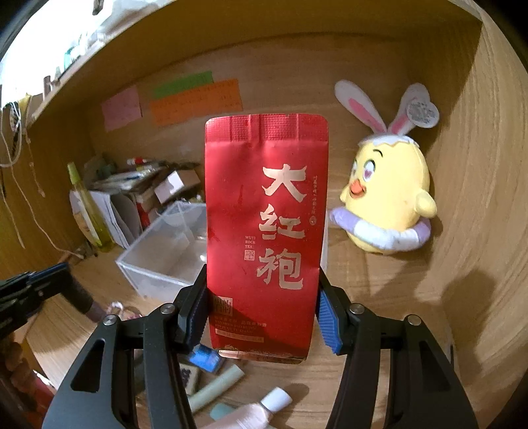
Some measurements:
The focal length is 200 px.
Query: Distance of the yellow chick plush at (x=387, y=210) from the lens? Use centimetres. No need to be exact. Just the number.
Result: 22
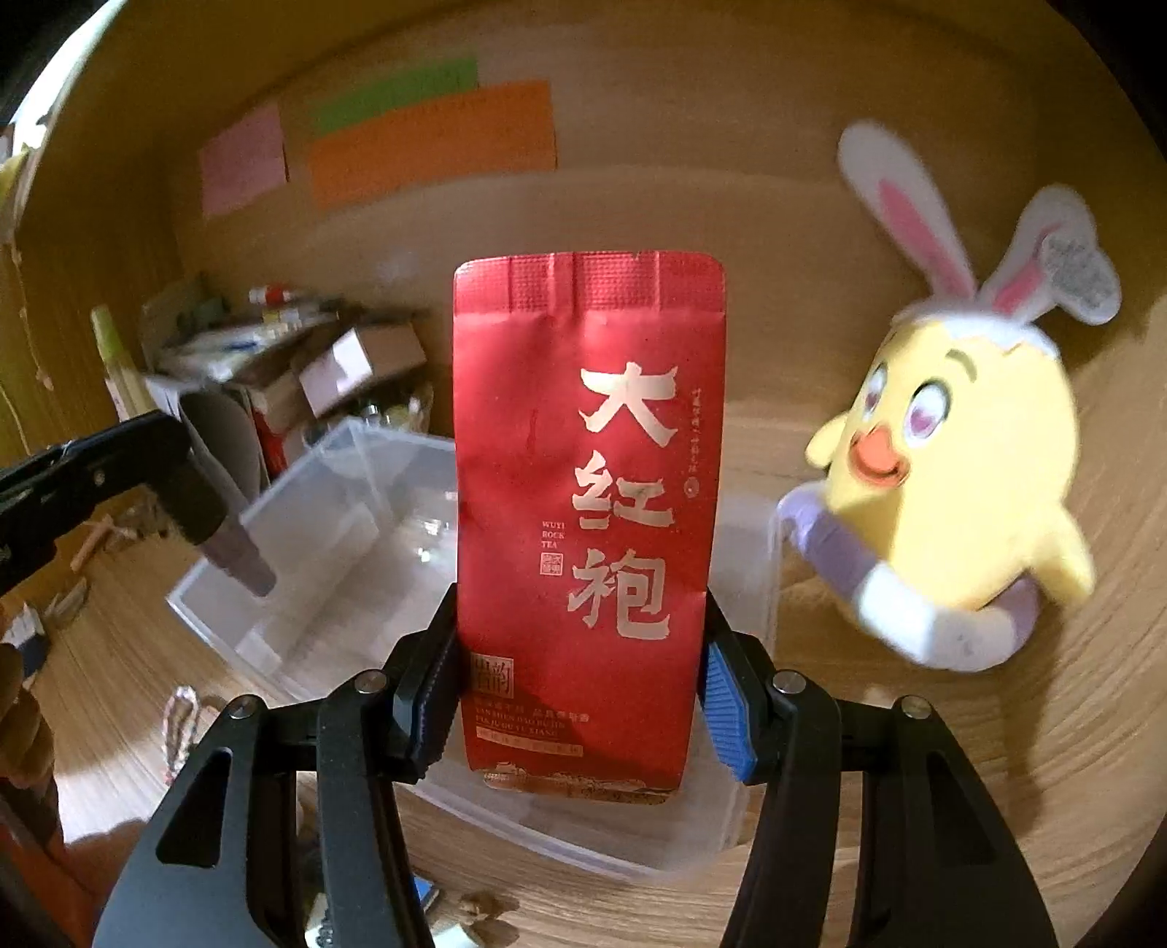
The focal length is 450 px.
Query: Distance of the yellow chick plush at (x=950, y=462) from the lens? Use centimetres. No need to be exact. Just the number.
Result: 13
